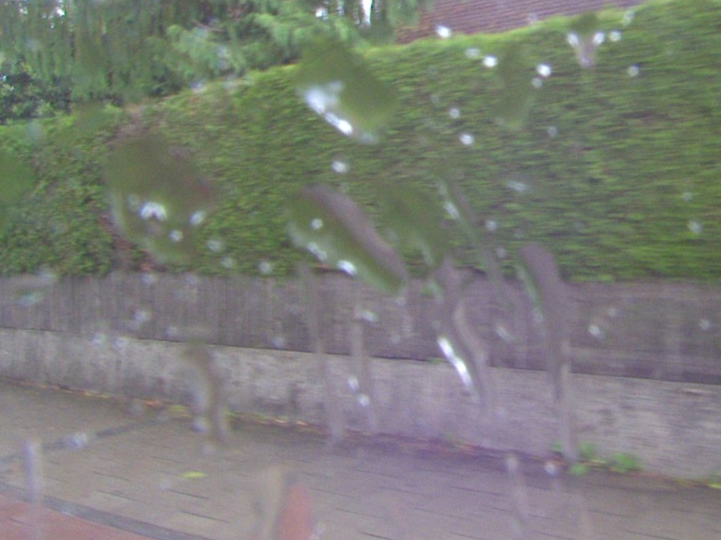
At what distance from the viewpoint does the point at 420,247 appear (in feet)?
16.9

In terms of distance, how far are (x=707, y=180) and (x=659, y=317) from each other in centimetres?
79

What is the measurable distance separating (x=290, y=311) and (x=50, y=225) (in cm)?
324

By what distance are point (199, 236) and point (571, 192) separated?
3400 mm

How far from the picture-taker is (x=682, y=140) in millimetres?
3898

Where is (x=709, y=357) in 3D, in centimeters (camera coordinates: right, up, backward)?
(188, -46, -393)

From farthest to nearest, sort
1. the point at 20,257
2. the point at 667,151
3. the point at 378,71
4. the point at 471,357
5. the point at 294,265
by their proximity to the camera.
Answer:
the point at 20,257 > the point at 294,265 > the point at 378,71 > the point at 471,357 > the point at 667,151

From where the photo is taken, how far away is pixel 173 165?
6.89 metres

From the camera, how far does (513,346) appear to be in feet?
15.5

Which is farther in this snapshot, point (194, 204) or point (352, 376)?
point (194, 204)

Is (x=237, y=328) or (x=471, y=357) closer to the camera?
(x=471, y=357)

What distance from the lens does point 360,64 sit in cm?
554

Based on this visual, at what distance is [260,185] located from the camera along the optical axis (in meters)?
6.19

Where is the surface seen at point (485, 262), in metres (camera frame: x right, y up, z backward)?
(0.78, 0.04, -4.79)

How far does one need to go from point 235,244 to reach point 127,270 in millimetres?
1671

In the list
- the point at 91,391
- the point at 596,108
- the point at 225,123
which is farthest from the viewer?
the point at 91,391

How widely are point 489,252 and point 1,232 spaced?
6012mm

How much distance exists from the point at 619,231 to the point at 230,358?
3460mm

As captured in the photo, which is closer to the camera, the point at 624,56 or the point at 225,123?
the point at 624,56

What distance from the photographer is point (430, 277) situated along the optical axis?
5176 mm

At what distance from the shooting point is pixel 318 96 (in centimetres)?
573

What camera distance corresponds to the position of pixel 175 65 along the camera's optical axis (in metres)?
8.53

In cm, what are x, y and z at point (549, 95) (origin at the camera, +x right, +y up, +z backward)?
(112, 101, -449)
